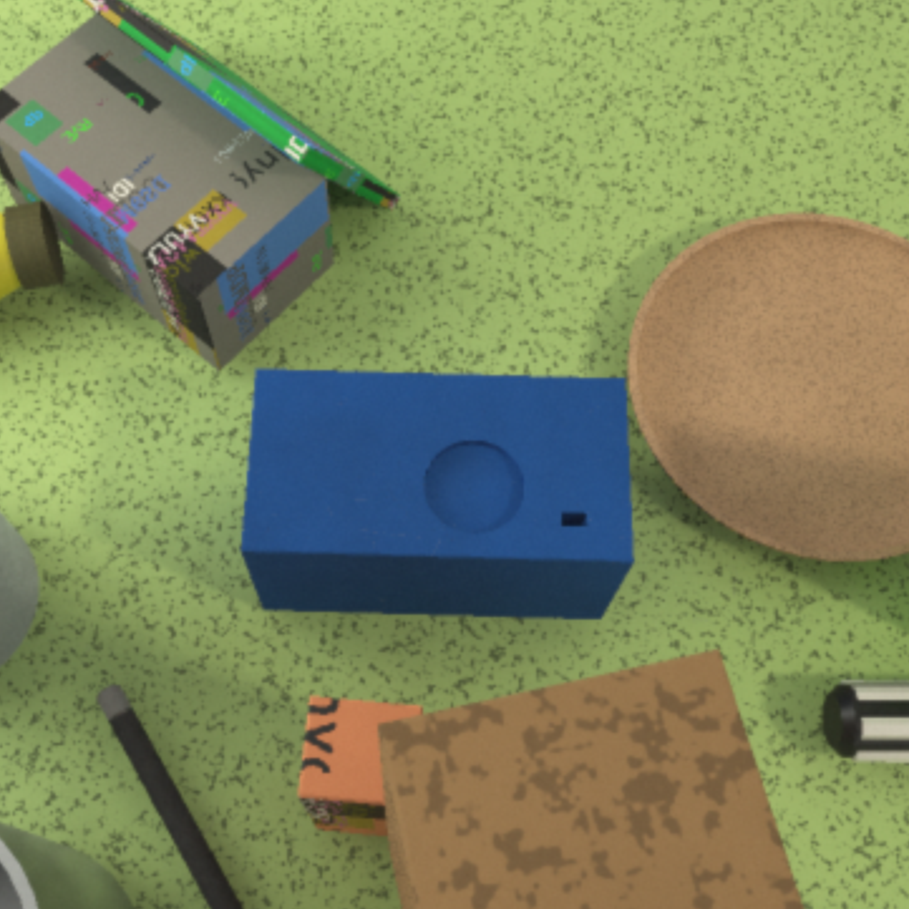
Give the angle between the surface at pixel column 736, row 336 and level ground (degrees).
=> 0
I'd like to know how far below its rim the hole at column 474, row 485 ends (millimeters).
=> 3
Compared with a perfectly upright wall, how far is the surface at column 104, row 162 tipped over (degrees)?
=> 90
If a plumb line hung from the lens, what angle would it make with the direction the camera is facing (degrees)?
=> 24
